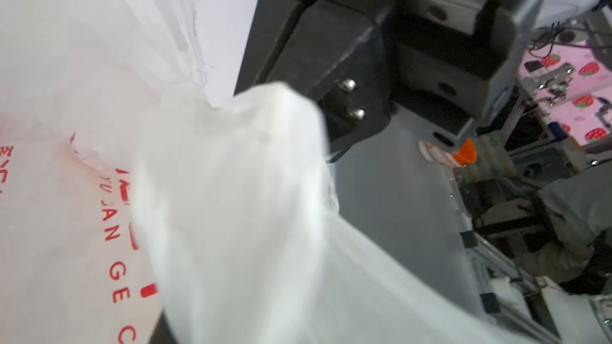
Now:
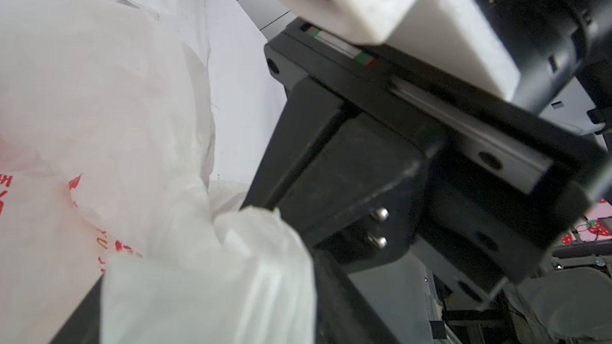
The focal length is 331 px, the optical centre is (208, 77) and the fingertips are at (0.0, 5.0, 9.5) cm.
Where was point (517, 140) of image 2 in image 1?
out of view
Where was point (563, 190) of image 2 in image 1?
[493, 19]
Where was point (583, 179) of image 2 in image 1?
[510, 5]
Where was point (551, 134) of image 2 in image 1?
out of view
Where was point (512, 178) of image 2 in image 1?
[457, 24]
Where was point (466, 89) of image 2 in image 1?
out of view
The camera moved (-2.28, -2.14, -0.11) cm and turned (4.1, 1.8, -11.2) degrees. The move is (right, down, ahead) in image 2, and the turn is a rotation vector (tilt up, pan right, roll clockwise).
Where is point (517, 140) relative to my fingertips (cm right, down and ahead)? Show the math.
In image 1: out of view, so can't triangulate
Depth ≈ 9.0 cm
Right of the camera = (x − centre x) × depth / focal length = (517 − 208) × 9.0 / 331 = 8.4 cm
Down from the camera = (y − centre y) × depth / focal length = (140 − 77) × 9.0 / 331 = 1.7 cm
From the fingertips = (right, down, depth) − fingertips = (8.4, 1.7, 9.0) − (0.0, 5.0, 9.5) = (8.4, -3.3, -0.5) cm
Between the fingers? no
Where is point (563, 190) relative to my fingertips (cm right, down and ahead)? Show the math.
In image 1: (493, 19)
Lens distortion: small, but non-square pixels can throw off triangulation
Depth ≈ 8.2 cm
Right of the camera ≈ 8.8 cm
Down from the camera ≈ 2.6 cm
From the fingertips = (right, down, depth) − fingertips = (8.8, 2.6, 8.2) − (0.0, 5.0, 9.5) = (8.8, -2.4, -1.3) cm
Between the fingers? no
